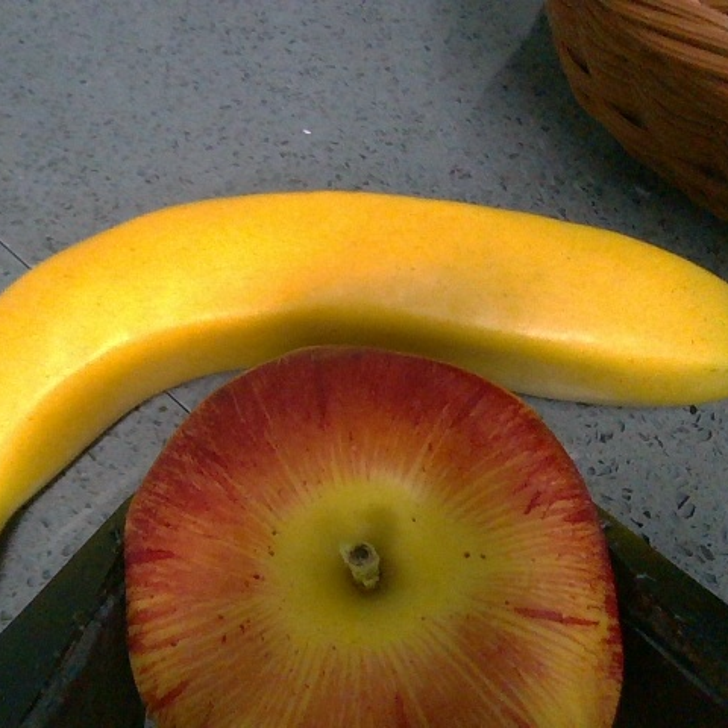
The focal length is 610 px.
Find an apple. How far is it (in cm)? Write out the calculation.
Location: (364, 542)
Edge pixels: (125, 537), (602, 537)
Size in the image = 602 - 125 = 477 px
Actual size ~ 5.8 cm
Depth = focal length * actual size / size in the image = 610 * 5.8 / 477 = 7.4 cm
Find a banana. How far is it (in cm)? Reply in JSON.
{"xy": [549, 307], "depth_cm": 11.9}
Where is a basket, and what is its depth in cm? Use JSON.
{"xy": [674, 75], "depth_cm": 11.7}
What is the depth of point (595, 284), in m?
0.120
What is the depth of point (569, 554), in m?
0.068
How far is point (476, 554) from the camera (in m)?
0.069
